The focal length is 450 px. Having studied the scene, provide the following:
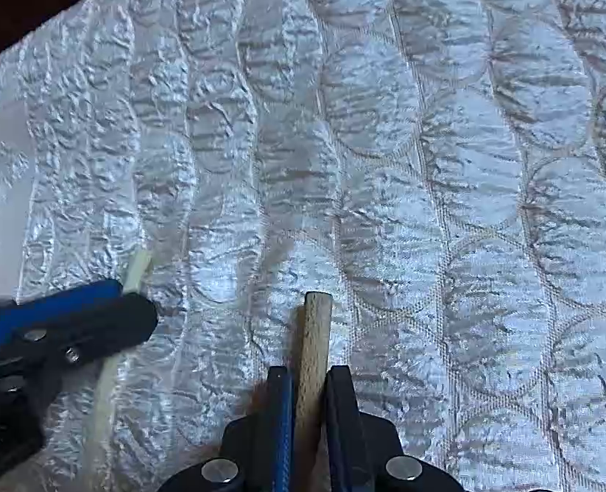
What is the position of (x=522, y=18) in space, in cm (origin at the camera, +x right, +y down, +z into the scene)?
(6.4, -6.7, 11.0)

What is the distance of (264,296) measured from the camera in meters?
0.134

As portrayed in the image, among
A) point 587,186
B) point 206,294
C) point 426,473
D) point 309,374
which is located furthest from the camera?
point 206,294

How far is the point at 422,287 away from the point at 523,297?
0.026 meters

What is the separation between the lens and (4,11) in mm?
722

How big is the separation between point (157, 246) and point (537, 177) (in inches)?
4.89

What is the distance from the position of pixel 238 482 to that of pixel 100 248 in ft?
0.411

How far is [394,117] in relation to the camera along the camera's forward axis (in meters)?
0.125

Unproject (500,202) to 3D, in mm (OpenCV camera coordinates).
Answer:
(50, -11, 107)

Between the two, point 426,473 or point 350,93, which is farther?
point 350,93

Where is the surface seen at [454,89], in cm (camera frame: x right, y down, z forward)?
(4.2, -4.4, 11.8)

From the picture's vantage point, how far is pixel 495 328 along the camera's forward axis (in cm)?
10.1

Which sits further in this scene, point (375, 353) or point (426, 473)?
point (375, 353)

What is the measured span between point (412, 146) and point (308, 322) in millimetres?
56

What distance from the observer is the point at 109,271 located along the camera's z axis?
164mm

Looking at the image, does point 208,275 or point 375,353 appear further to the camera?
point 208,275

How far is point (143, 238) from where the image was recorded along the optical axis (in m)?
0.161

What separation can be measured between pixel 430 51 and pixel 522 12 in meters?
0.032

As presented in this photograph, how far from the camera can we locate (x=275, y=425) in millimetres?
92

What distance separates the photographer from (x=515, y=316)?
0.099 meters

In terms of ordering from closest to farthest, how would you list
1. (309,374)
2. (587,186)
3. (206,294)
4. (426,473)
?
(426,473) < (587,186) < (309,374) < (206,294)

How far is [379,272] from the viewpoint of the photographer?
0.393 ft
